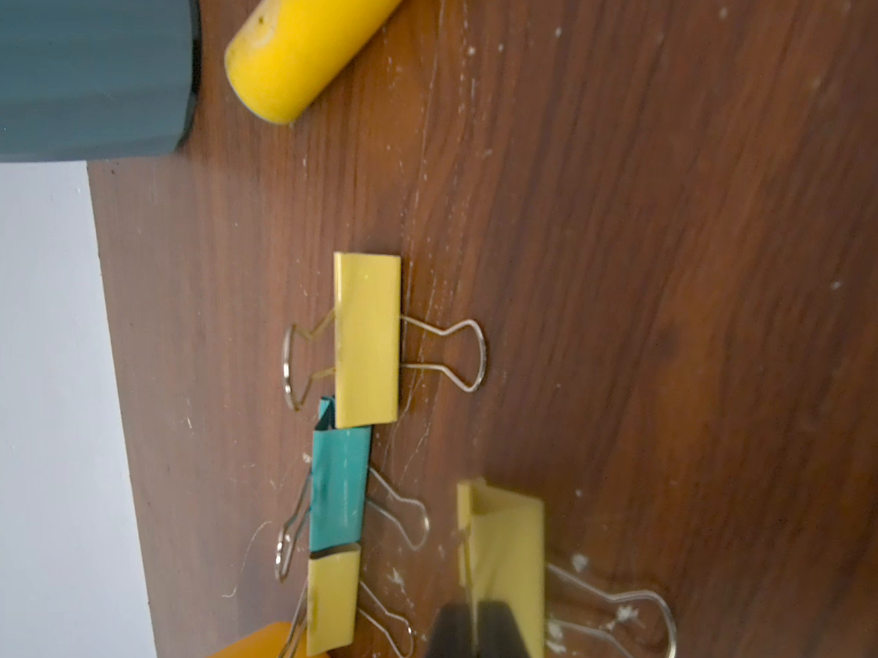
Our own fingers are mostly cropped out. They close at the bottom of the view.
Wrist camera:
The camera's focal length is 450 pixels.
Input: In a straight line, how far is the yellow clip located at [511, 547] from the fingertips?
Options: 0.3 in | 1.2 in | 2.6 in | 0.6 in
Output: 1.2 in
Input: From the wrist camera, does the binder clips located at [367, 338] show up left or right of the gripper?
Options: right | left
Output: left
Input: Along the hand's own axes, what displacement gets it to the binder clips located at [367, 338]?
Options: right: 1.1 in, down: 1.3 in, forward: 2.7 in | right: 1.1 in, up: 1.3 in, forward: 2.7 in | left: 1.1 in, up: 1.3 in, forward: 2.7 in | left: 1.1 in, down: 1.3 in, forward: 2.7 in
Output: left: 1.1 in, up: 1.3 in, forward: 2.7 in
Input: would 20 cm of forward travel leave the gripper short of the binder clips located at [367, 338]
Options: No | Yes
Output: No
